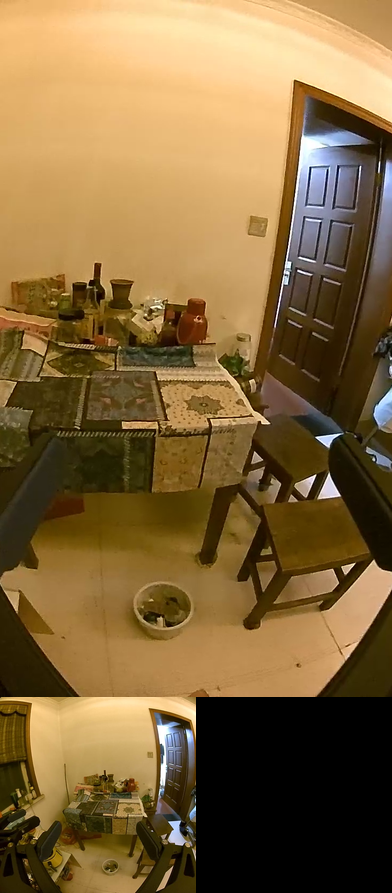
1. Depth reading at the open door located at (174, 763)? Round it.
The camera is 141 centimeters from the open door located at (174, 763).
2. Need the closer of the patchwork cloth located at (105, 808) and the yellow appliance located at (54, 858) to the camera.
Should be the yellow appliance.
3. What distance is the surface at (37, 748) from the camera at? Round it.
Depth: 91 centimeters.
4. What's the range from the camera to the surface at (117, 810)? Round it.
The surface at (117, 810) sits about 79 centimeters away.
